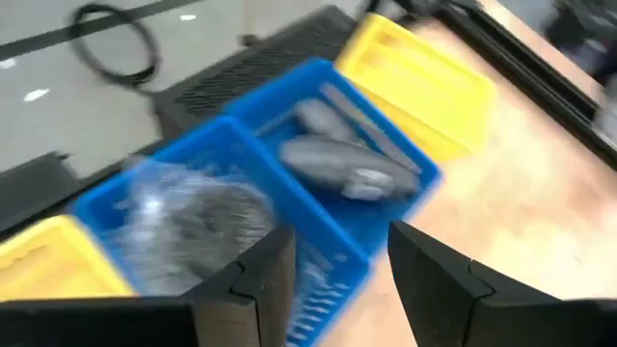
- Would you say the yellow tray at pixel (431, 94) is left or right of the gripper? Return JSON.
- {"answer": "right"}
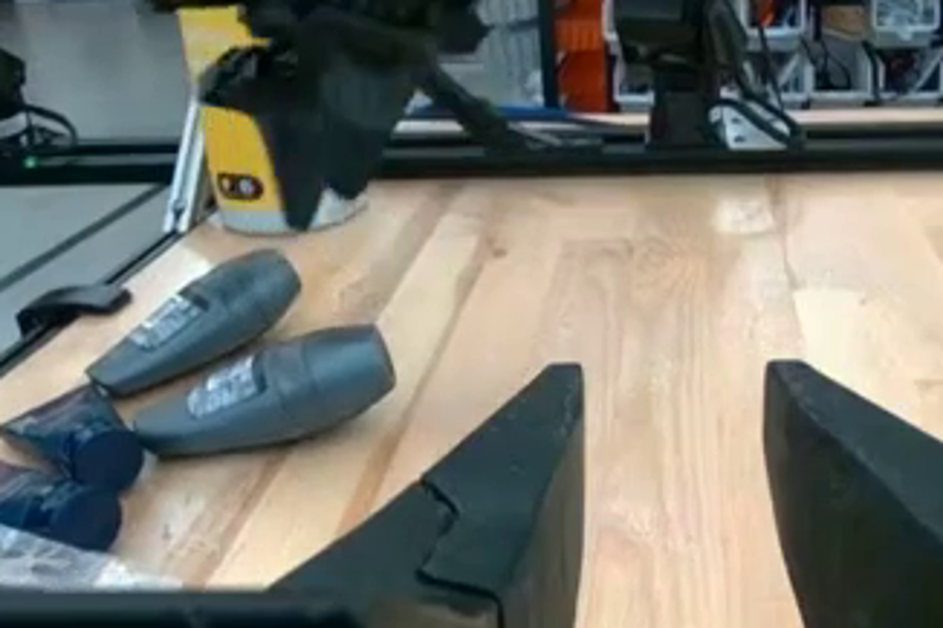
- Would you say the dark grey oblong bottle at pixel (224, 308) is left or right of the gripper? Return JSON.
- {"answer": "left"}
